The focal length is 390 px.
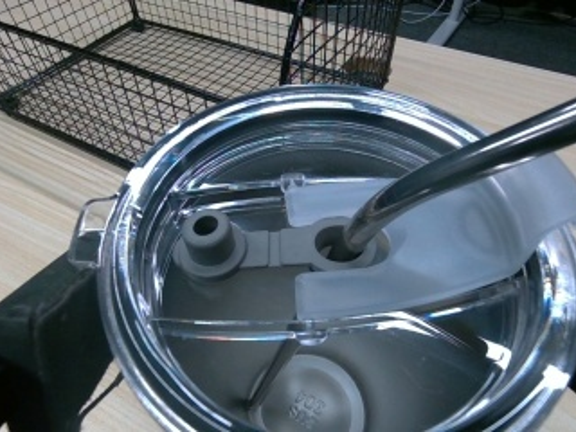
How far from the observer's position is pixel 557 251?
70 millimetres

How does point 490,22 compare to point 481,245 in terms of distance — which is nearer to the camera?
point 481,245

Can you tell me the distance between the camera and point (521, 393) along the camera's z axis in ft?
0.204

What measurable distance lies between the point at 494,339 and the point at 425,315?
0.046ft

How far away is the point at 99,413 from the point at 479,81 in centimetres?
42.7

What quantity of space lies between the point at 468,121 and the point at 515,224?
0.325m

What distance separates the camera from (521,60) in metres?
1.584

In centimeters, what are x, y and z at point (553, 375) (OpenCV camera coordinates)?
(4.3, 2.6, 6.3)

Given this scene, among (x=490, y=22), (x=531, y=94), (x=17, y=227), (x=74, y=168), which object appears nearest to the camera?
(x=17, y=227)

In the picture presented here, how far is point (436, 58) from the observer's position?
16.85 inches

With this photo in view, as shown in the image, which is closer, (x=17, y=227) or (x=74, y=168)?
(x=17, y=227)

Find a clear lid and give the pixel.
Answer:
(330, 270)

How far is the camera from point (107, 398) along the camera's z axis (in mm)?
208

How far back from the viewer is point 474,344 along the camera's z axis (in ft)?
0.240

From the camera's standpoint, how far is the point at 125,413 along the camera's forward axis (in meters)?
0.203

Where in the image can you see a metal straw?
[517, 135]

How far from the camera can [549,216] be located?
0.068m

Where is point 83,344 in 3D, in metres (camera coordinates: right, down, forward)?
(-0.035, 0.022, 0.068)

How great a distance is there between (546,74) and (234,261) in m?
0.460
